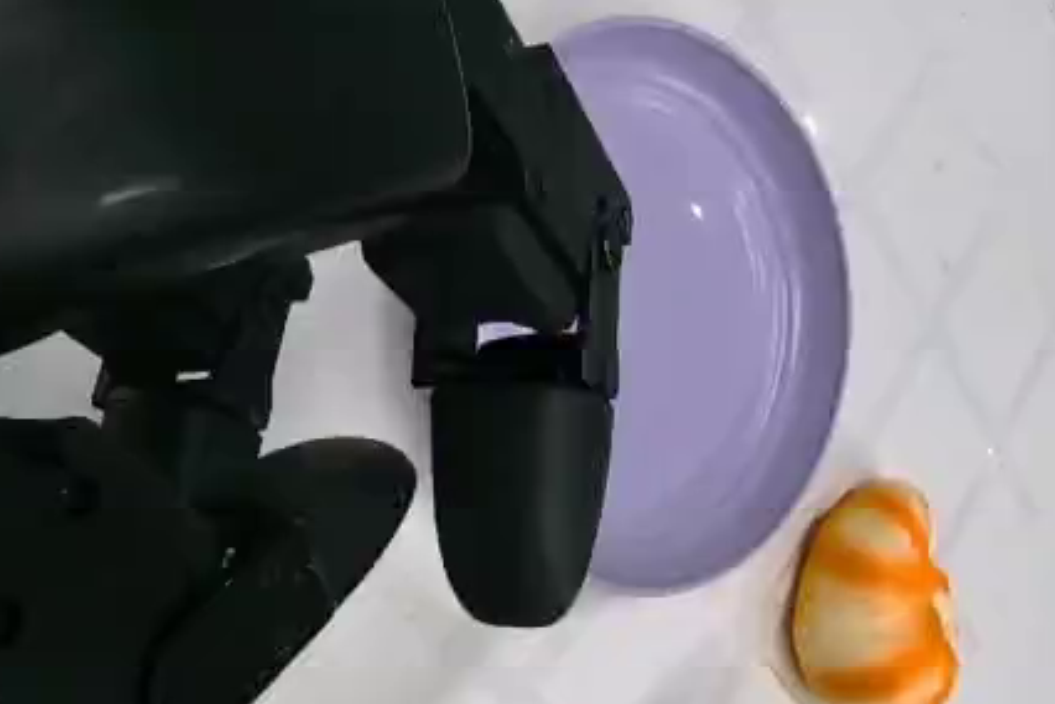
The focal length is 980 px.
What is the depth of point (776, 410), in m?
0.40
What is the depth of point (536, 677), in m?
0.34
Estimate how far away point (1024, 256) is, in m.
0.52
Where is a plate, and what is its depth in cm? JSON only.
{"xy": [734, 278], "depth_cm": 38.7}
